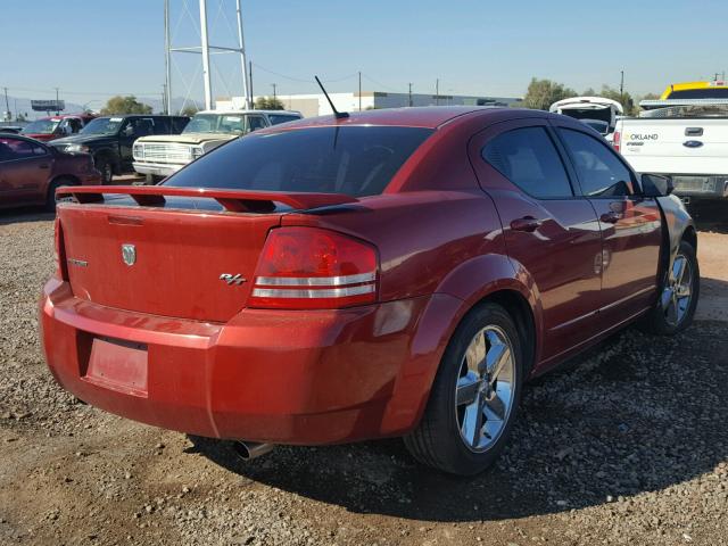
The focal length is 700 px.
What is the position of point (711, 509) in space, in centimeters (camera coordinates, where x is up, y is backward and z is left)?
(-99, -295, -146)

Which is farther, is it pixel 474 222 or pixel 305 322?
pixel 474 222

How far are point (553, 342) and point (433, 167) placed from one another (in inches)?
47.7

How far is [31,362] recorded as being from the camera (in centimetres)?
465

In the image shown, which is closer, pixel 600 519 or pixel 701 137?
pixel 600 519

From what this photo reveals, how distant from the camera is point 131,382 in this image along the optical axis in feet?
9.03

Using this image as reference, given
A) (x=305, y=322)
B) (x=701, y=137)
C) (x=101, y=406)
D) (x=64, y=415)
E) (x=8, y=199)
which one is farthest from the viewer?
(x=8, y=199)

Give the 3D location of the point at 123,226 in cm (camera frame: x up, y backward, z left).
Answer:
(19, -285, 98)

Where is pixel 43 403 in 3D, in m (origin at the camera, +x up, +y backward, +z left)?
(-0.75, -4.04, 1.84)

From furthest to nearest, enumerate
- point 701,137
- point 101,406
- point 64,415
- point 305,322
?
point 701,137 > point 64,415 > point 101,406 > point 305,322

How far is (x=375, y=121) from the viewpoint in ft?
12.0

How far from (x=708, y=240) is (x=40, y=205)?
11.1m

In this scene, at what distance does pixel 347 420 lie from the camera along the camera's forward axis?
8.51 ft

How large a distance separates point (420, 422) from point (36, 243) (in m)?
8.14

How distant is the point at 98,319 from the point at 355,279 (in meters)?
1.16

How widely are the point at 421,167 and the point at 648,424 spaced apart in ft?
6.17

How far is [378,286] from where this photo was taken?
101 inches

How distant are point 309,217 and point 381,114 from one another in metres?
1.51

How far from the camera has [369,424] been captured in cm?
265

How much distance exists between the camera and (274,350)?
2.46m

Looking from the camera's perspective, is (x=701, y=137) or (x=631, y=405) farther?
(x=701, y=137)

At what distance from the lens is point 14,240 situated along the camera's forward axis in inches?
388

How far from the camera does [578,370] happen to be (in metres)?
4.55
